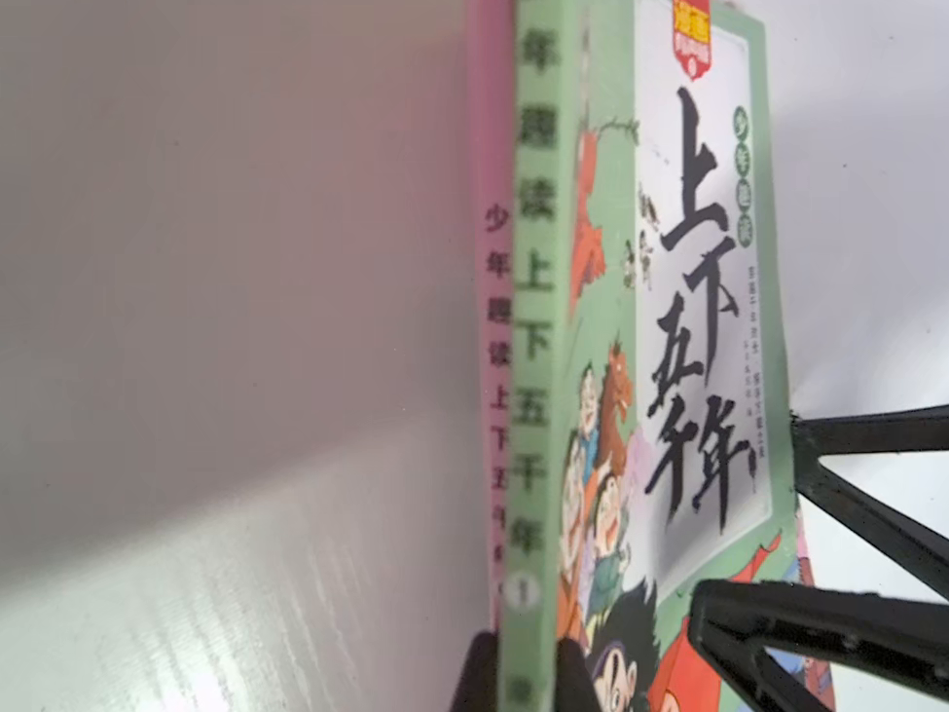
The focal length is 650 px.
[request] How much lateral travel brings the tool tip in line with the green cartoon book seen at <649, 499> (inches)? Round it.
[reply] 1 in to the right.
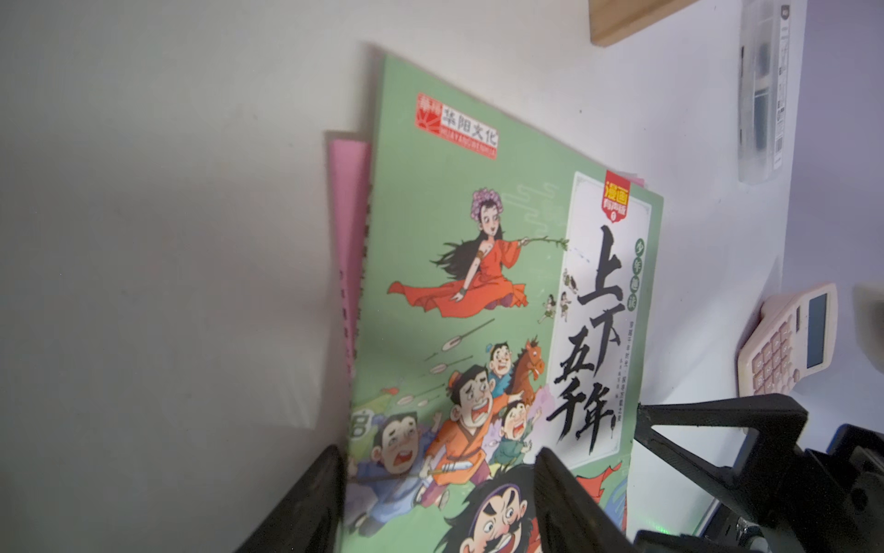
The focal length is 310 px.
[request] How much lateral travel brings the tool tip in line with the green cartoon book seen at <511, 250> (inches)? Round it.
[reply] 1 in to the right.
